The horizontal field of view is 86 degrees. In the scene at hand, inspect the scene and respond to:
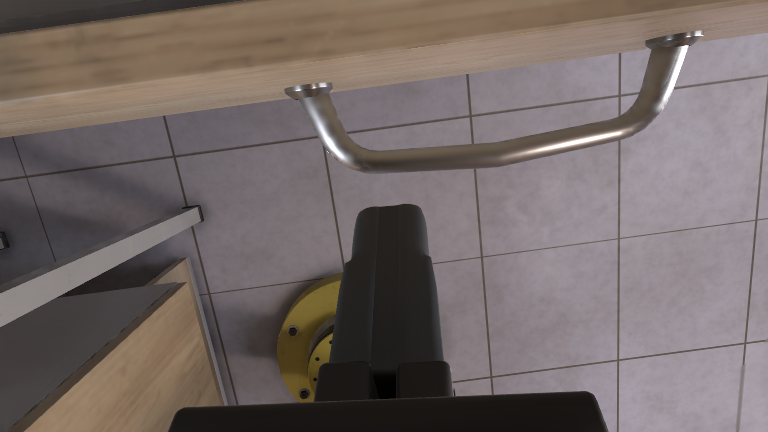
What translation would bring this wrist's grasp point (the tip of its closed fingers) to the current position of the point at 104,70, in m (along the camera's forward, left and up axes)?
(-0.019, 0.077, 0.042)

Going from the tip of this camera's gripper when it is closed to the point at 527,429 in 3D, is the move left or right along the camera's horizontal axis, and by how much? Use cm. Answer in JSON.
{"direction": "right", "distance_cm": 1.8}

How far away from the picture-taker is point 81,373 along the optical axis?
0.48 meters

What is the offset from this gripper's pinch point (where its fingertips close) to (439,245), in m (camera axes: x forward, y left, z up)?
(0.765, -0.117, -0.061)

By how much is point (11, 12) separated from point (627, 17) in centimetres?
27.0

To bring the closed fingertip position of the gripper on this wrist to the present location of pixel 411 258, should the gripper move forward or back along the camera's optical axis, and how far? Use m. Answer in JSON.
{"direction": "back", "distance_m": 0.025}

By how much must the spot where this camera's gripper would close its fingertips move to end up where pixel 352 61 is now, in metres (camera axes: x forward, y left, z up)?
(-0.011, 0.012, 0.047)

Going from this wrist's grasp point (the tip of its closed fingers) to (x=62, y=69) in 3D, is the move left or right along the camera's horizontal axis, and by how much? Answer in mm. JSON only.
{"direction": "left", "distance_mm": 88}

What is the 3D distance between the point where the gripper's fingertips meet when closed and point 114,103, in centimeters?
10.6

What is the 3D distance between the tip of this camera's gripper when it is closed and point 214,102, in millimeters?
125

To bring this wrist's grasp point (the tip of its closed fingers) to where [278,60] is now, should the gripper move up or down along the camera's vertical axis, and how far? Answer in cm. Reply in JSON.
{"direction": "up", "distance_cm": 4.5}

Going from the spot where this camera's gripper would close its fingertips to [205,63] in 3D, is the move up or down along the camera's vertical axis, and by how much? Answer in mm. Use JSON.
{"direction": "up", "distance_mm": 44}

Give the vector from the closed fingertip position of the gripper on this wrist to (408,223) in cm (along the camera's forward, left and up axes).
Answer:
(-1.4, -0.4, 0.1)

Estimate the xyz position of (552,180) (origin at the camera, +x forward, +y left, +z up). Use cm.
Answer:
(86.8, -35.1, 7.4)

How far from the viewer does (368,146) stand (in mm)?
840

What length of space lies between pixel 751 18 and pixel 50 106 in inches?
9.47

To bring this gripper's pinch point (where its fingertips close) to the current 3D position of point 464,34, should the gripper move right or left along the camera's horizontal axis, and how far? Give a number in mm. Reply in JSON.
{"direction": "right", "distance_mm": 19}

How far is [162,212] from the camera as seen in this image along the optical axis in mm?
861

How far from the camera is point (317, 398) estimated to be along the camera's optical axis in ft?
0.25

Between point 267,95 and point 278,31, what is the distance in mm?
98
